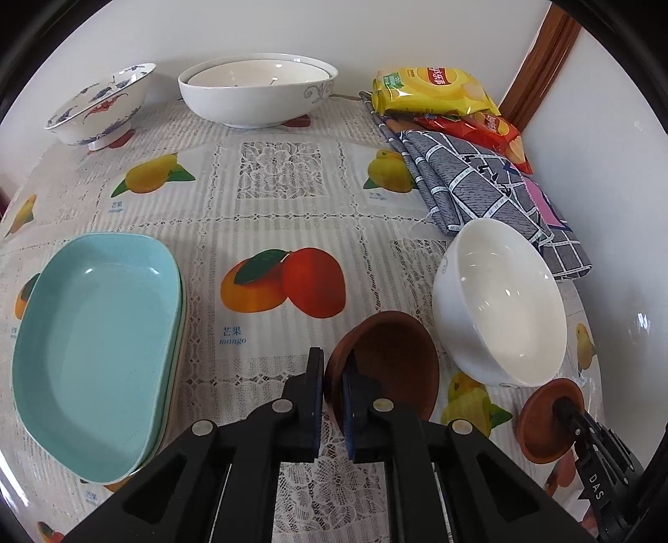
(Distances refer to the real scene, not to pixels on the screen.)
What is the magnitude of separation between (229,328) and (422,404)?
12.0 cm

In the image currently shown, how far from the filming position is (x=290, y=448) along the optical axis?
0.065 meters

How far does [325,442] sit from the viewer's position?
5.04 inches

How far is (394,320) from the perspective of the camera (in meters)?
0.122

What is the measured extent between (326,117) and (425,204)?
18.2 centimetres

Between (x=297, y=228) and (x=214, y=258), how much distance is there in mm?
66

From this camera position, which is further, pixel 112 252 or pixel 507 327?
pixel 507 327

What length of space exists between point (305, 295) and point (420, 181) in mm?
173

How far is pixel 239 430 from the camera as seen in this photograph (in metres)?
0.064

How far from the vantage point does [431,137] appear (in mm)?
220

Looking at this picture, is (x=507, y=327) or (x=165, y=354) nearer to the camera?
(x=165, y=354)

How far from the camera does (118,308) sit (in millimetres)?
125

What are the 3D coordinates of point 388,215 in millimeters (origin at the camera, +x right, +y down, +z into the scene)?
(51, -65, 214)

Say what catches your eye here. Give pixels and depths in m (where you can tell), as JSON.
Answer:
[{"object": "blue-and-red patterned bowl", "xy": [100, 105]}, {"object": "plain white bowl", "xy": [501, 305], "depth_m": 0.176}, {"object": "large white bowl", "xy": [259, 92], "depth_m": 0.178}, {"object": "stacked turquoise plates", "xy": [96, 351]}, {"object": "tablecloth", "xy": [267, 234], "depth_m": 0.182}]

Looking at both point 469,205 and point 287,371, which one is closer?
point 287,371

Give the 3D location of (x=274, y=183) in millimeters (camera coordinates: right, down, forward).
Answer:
(-48, -94, 208)

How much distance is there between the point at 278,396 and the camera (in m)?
0.136

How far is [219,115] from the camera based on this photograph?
203 millimetres
